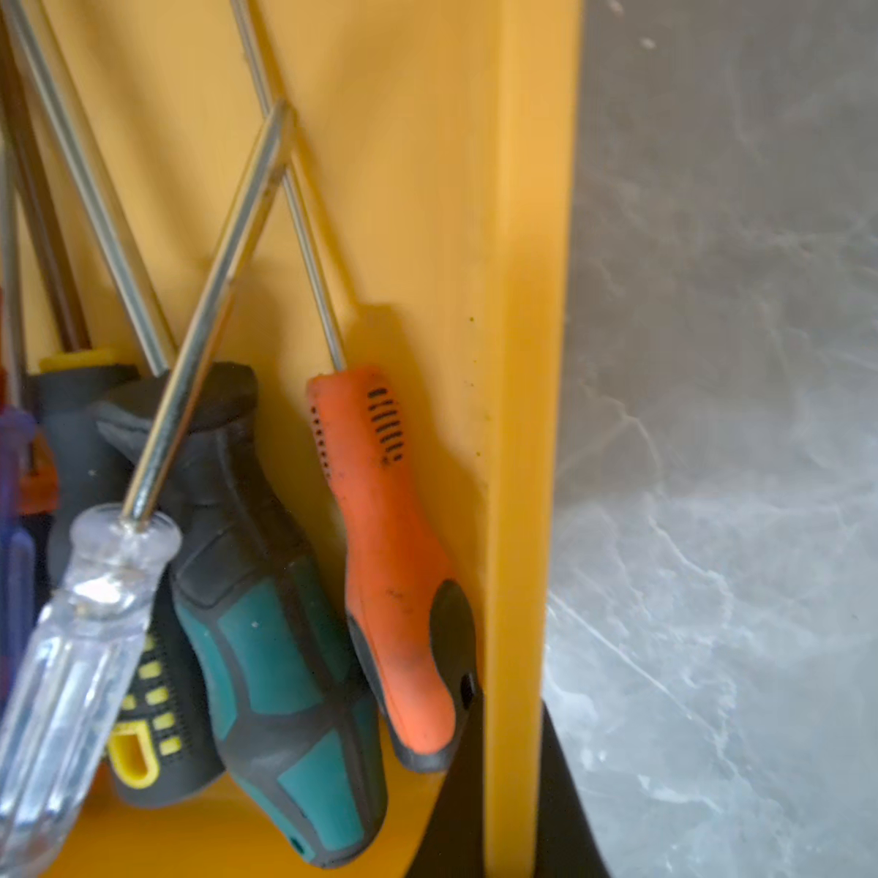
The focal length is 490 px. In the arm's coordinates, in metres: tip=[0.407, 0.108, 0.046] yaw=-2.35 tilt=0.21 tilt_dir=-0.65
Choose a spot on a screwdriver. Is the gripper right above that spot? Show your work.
Screwdriver: at (408, 605)
Going straight down, the gripper lands at: (498, 596)
Error right in the image ≈ -0.018 m
Error up in the image ≈ 0.017 m
Image right, in the arm's axes = (cos(yaw), sin(yaw)) = (cos(-2.35), sin(-2.35)) = (-0.703, -0.711)
Image up, in the arm's axes = (-sin(yaw), cos(yaw)) = (0.711, -0.703)
Move = error right × image right + error up × image up = -0.018 × (-0.703, -0.711) + 0.017 × (0.711, -0.703) = (0.025, 0.001) m
Target = tip + move = (0.407, 0.108) + (0.025, 0.001) = (0.432, 0.109) m
Length of the move = √(0.025² + 0.001²) = 0.025 m
Lined up (within 0.02 m)? 0.025 ≥ 0.02, so no
